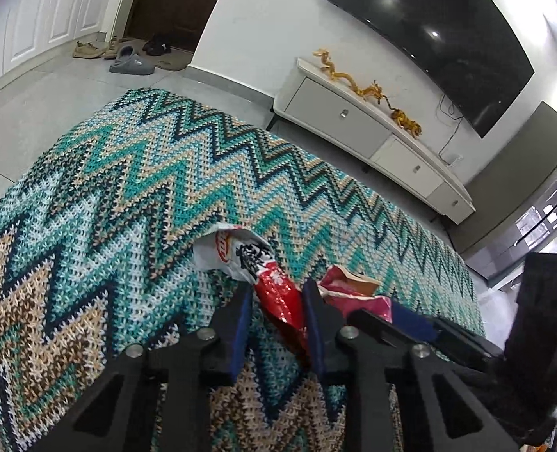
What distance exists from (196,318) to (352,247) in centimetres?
14.5

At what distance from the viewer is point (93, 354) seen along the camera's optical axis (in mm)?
75

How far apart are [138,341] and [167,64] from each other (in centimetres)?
177.7

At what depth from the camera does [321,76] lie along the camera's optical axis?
1.017 meters

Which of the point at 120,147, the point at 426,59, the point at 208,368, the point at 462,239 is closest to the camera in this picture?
the point at 208,368

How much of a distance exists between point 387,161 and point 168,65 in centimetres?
159.5

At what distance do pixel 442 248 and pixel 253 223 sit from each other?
1.041 ft

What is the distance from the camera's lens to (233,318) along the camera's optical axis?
0.089 metres

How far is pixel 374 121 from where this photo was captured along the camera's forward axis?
114.9 centimetres

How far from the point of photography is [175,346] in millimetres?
69

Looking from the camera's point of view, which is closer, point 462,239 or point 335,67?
point 335,67

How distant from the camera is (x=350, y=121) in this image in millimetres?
1169

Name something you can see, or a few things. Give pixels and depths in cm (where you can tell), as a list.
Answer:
- zigzag rug (125, 197): 13.2 cm
- black TV (437, 37)
- white TV cabinet (375, 138): 123.6 cm

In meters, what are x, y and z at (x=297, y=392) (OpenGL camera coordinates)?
(0.011, -0.095, -0.113)

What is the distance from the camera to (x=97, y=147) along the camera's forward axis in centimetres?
13.8

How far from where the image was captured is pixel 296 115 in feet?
3.817

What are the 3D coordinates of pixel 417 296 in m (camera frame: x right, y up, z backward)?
(0.145, -0.074, -0.214)

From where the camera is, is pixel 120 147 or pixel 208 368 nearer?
pixel 208 368
